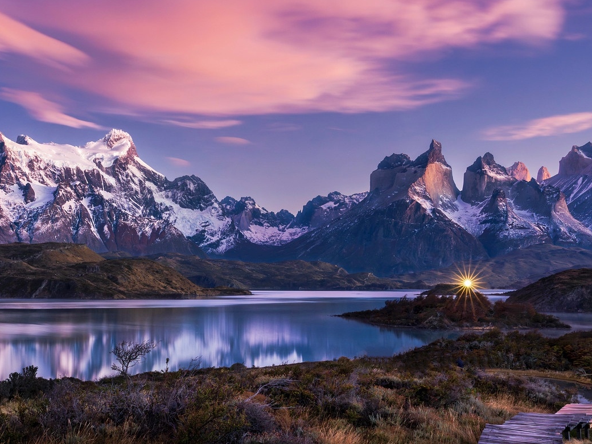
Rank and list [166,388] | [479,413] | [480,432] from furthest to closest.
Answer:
[479,413], [480,432], [166,388]

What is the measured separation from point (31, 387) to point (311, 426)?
681 inches

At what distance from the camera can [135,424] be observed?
10.0 meters

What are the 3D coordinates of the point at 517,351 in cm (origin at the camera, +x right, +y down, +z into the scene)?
(1775, 1057, 4585)

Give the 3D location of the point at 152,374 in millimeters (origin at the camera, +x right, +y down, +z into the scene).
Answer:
(-9612, 10212, 36340)

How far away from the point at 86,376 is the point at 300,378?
80.6 feet

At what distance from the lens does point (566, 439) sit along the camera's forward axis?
49.2 ft

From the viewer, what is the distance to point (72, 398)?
1044 cm

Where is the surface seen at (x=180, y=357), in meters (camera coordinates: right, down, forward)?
(-11.33, 13.27, 53.59)

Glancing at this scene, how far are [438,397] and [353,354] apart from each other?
40.7 metres

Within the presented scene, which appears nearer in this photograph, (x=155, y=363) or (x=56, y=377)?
(x=56, y=377)

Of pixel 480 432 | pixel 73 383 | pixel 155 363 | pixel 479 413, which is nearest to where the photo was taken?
pixel 480 432

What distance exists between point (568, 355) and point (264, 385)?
35685 millimetres

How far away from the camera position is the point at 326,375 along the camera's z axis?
2500 centimetres

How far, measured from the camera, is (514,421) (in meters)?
15.0

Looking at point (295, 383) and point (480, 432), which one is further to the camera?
point (295, 383)

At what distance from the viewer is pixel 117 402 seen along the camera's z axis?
10727 millimetres

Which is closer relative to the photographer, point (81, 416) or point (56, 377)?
point (81, 416)

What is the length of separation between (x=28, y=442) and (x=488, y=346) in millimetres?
47333

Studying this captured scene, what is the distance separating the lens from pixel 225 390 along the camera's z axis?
1303 cm

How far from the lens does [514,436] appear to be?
12.6 metres

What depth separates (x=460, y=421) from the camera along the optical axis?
15956 millimetres

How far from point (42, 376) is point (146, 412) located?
3255 centimetres
